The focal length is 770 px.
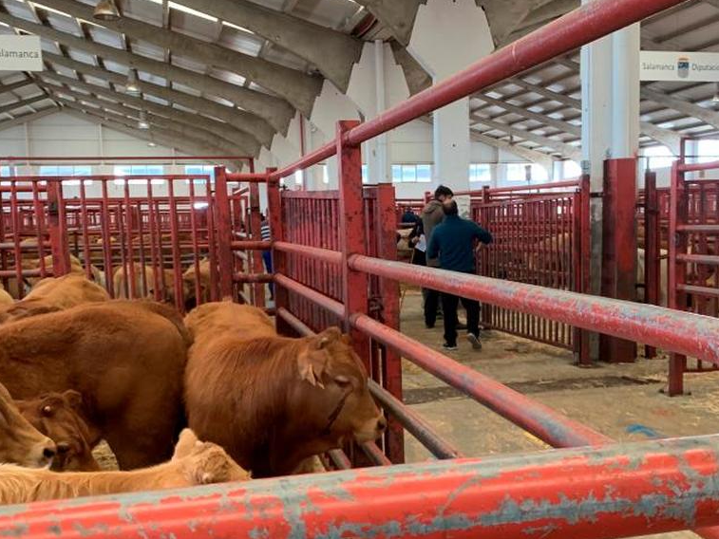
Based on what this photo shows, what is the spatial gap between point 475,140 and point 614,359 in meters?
29.4

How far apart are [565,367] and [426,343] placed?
218 centimetres

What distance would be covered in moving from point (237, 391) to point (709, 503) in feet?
9.80

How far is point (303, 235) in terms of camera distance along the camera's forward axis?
4.89 m

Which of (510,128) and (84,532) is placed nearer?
(84,532)

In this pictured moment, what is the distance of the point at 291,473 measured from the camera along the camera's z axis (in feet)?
12.0

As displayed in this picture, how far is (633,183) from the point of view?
7972 millimetres

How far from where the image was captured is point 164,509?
634 millimetres

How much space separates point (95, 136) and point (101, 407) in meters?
37.2

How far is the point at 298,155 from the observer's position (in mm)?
23871

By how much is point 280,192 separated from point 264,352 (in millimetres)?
2625

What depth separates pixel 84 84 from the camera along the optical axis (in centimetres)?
3078

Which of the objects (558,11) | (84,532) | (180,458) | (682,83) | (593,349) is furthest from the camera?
(682,83)

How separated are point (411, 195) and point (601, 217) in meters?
24.1

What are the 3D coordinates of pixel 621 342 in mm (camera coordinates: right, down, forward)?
(2744, 759, 7874)

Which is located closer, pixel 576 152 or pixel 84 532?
pixel 84 532

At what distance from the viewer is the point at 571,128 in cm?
2950

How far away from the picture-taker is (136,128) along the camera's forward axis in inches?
1518

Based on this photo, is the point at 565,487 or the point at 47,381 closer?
the point at 565,487

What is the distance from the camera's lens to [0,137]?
3737cm

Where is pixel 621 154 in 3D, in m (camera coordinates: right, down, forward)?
(2.81, -1.23, 8.16)

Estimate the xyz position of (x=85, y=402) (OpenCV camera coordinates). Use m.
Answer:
(-1.32, 0.65, 3.82)

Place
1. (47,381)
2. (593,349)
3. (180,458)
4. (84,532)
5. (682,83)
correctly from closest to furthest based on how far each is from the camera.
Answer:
(84,532)
(180,458)
(47,381)
(593,349)
(682,83)
